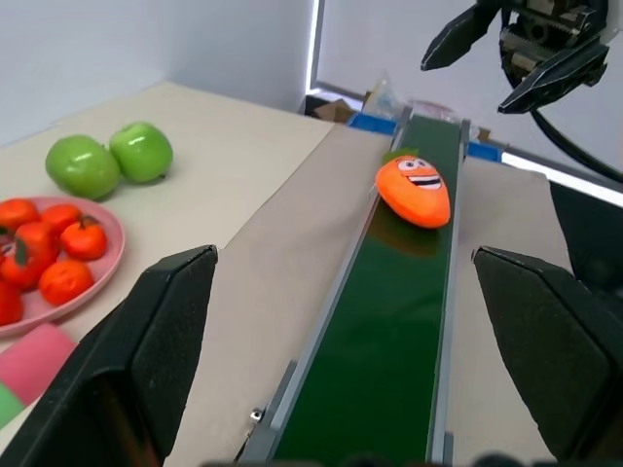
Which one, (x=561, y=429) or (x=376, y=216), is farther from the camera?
(x=376, y=216)

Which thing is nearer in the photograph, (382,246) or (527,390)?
(527,390)

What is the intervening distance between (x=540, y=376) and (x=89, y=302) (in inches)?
14.75

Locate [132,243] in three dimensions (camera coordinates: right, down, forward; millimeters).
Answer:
(-194, 10, 420)

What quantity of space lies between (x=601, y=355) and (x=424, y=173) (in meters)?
0.339

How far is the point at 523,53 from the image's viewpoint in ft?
0.869

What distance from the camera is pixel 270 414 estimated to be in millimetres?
221

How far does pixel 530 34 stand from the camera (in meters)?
0.259

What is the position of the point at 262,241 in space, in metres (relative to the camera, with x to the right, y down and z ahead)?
(-0.056, 0.008, 0.444)

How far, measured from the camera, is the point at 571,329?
0.065 m

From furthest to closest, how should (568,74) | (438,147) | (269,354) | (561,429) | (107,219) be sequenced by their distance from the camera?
(438,147)
(107,219)
(269,354)
(568,74)
(561,429)

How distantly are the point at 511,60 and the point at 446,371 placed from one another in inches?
8.85

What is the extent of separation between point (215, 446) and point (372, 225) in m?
0.228

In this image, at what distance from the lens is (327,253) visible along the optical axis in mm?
440

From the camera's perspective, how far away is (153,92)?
78.6 cm

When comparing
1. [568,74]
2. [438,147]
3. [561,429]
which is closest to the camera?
[561,429]

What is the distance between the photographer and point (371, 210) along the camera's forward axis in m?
0.394

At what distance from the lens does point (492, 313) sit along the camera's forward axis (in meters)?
0.093

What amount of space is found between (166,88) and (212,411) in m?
0.731

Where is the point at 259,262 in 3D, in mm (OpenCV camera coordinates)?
(-55, 30, 416)

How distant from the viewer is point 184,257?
87 mm

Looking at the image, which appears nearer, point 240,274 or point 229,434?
point 229,434

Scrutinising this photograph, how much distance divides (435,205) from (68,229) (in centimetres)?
35.4
